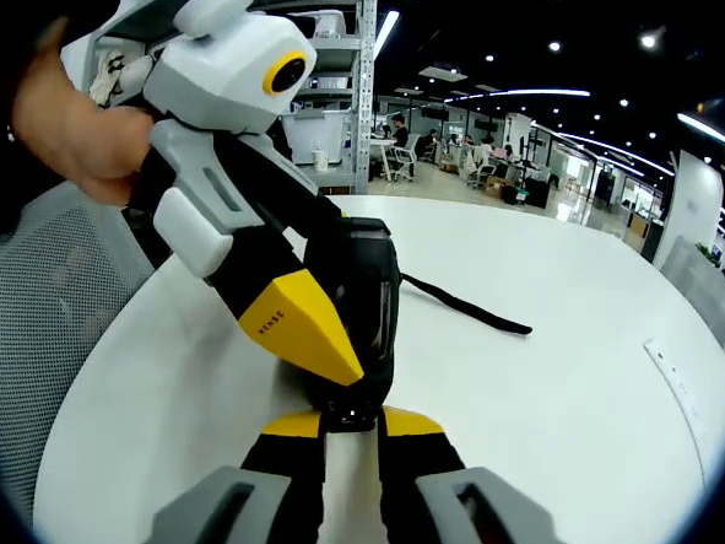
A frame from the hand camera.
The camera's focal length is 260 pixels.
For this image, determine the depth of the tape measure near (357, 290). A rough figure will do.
The tape measure near (357, 290) appears at a camera distance of 104 mm.
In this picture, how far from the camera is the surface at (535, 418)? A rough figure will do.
Looking through the camera, the surface at (535, 418) is about 115 mm away.
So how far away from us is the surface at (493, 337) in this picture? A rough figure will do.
The depth of the surface at (493, 337) is 179 mm.
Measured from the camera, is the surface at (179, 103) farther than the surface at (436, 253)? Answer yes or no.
no
